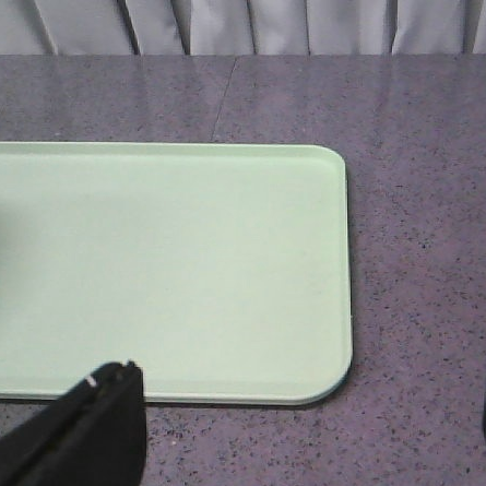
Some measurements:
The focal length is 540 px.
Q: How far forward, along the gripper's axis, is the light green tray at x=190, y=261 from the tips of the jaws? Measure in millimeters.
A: 259 mm
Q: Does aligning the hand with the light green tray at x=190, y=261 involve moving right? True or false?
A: false
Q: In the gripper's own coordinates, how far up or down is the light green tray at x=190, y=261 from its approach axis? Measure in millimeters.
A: down by 72 mm
